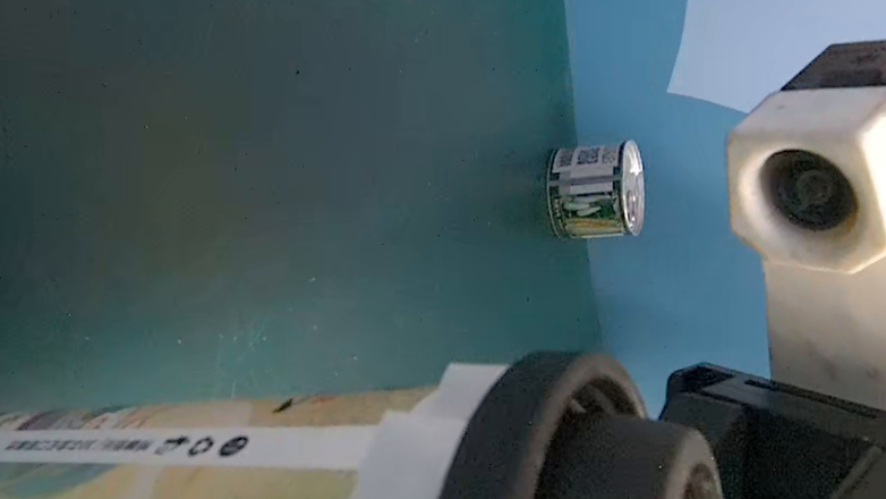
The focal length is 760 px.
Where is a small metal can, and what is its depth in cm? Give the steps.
Location: (595, 178)
Edges: (592, 145), (598, 236)
Size in pixels = √((598 - 592)² + (236 - 145)²) = 91 px
Real size ≈ 6.3 cm
Depth = focal length × real size / size in pixels = 760 × 6.3 / 91 = 52.6 cm
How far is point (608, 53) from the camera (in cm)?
61.3
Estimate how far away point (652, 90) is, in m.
0.610
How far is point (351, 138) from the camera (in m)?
0.340
